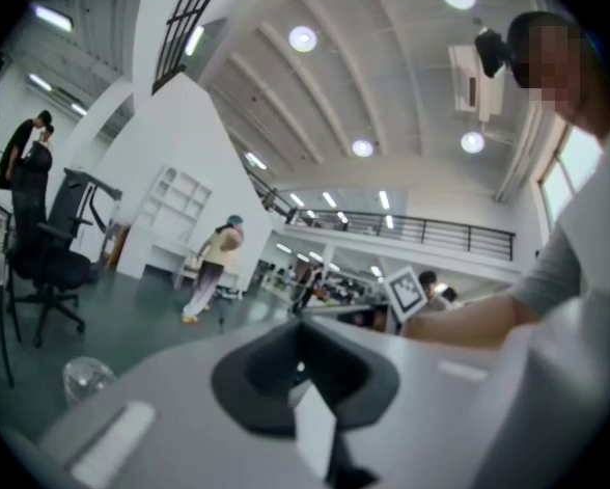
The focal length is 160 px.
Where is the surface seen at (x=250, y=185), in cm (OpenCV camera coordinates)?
(-124.4, -136.0, 331.7)

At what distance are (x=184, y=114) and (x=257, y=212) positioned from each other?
259.1 cm

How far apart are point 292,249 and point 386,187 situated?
19.777 feet

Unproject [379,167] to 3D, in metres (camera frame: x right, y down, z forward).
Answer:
(2.646, -2.698, 4.913)

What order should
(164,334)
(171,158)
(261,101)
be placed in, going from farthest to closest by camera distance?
(261,101)
(171,158)
(164,334)

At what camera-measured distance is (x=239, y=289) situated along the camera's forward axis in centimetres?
350.9

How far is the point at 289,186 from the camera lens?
7206 mm

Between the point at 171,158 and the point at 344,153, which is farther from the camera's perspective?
the point at 344,153

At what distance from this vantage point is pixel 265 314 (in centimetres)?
303.9

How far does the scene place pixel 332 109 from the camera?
412.3 cm

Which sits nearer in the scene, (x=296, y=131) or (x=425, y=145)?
(x=425, y=145)

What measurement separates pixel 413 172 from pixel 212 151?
5.583 metres

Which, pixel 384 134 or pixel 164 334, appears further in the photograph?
pixel 384 134

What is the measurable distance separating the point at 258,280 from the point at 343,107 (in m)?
7.676

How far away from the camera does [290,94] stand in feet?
12.791

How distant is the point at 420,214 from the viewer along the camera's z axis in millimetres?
3839

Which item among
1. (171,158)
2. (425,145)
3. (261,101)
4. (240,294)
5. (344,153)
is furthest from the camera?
(344,153)

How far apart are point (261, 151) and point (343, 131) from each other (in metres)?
4.066

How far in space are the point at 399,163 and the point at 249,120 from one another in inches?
232.16

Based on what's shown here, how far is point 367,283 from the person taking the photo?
434.6 cm

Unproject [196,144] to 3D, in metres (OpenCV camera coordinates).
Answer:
(-1.979, -1.831, 2.191)

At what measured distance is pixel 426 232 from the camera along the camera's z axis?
11.566 ft

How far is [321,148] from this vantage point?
234.51 inches
